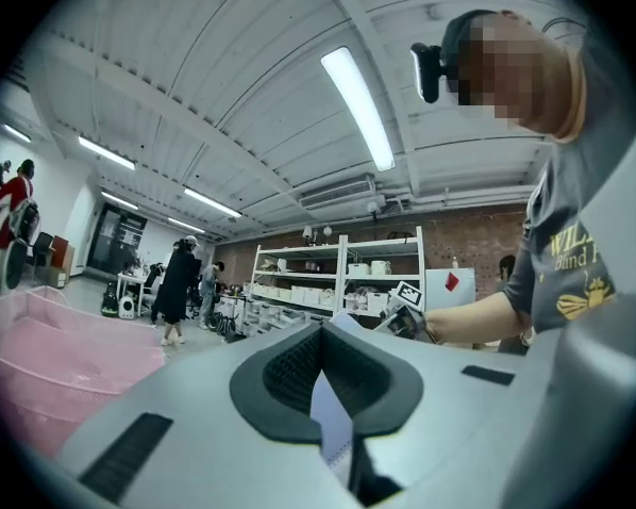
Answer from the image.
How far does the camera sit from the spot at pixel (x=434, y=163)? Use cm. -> It's 170 cm away.
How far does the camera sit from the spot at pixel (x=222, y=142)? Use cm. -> It's 162 cm away.
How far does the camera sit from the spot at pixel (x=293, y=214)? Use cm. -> It's 370 cm away.
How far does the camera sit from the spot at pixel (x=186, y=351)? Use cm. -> It's 178 cm away.
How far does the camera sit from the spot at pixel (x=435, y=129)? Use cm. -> It's 124 cm away.
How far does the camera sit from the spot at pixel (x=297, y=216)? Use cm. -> It's 377 cm away.
